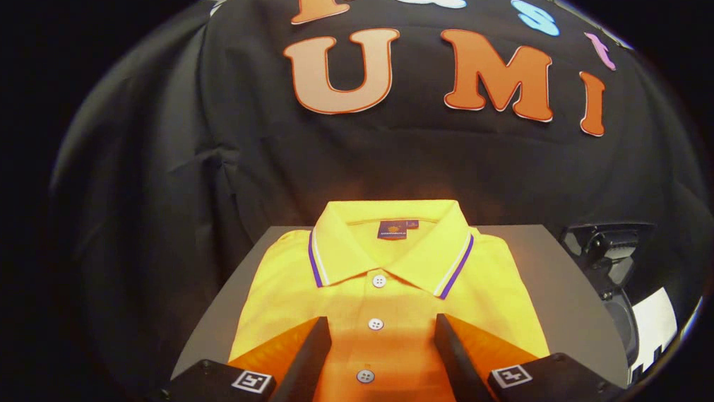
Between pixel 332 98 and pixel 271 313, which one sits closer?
pixel 271 313

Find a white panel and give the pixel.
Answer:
[654,324]

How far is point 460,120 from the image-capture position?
54.7cm

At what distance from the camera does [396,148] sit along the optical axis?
0.618m

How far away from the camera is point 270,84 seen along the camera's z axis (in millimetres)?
569

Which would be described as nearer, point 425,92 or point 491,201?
point 425,92

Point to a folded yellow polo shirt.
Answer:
(382,299)

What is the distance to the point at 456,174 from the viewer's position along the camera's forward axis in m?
0.624

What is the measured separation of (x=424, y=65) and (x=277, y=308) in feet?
2.194

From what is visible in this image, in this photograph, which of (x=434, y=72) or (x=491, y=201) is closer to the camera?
(x=434, y=72)

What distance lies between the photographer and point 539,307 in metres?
0.140

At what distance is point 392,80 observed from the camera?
20.76 inches

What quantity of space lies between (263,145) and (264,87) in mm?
223

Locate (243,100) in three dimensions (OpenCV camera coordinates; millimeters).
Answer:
(-369, -376, 590)

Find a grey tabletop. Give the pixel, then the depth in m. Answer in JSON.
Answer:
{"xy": [558, 285], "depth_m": 0.154}

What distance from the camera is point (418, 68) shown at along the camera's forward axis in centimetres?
49.8

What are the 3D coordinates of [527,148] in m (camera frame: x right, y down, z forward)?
(0.516, -0.210, 0.539)

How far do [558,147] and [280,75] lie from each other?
920mm

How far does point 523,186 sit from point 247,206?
953 mm

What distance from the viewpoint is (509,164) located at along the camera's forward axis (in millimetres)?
577
